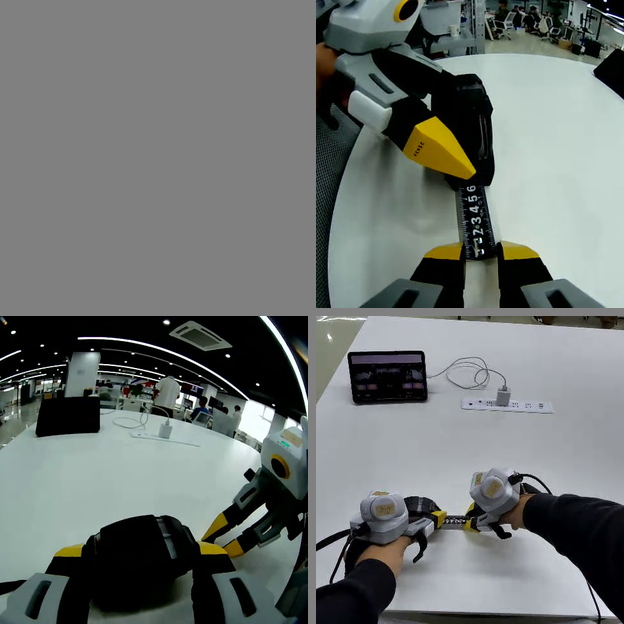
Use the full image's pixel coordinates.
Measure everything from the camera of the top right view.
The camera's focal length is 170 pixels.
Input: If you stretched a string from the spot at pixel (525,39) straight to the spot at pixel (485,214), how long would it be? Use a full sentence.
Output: The vector from the spot at pixel (525,39) to the spot at pixel (485,214) has a length of 469.6 cm.
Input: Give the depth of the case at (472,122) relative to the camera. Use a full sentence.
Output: The case at (472,122) sits 11.7 cm from the camera.
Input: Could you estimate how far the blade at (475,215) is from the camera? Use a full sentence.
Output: Along the camera's viewing axis, the blade at (475,215) is 12.1 cm out.
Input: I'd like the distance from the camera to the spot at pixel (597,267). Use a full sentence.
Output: The range from the camera to the spot at pixel (597,267) is 8.7 cm.
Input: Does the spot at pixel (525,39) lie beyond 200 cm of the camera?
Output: Yes.
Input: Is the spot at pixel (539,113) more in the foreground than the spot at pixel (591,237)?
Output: No.
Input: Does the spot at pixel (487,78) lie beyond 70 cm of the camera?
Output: No.
